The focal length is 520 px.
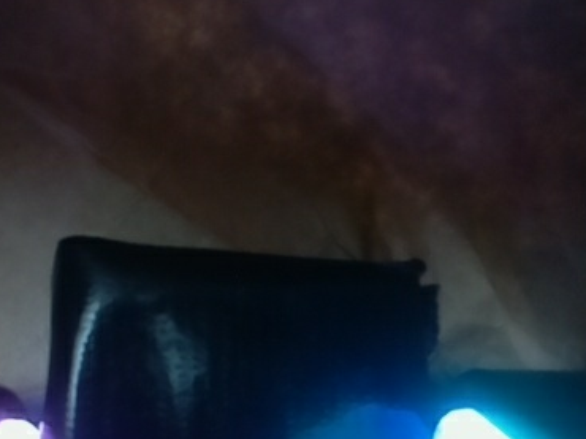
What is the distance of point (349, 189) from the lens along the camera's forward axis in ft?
0.305

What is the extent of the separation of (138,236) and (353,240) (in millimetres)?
37

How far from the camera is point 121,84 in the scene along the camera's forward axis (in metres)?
0.086

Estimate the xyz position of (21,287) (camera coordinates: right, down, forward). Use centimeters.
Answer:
(-4.0, 1.0, 7.3)

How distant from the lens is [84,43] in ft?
0.278

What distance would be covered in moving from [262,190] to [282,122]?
0.012 metres

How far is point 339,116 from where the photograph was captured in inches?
3.65

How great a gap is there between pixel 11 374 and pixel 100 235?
25 millimetres

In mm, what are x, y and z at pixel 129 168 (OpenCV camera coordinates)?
(-27, -9, 85)

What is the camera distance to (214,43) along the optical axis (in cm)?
8.9

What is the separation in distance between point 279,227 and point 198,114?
0.024 meters

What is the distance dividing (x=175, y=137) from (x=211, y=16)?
0.021 meters

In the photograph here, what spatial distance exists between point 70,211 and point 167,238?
1.6 centimetres

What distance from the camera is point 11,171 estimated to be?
0.255 ft

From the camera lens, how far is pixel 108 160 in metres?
0.084

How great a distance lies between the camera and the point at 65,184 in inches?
3.17

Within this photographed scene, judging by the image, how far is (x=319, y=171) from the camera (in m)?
0.092

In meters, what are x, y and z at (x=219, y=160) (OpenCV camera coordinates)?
(-0.012, -0.010, 0.089)
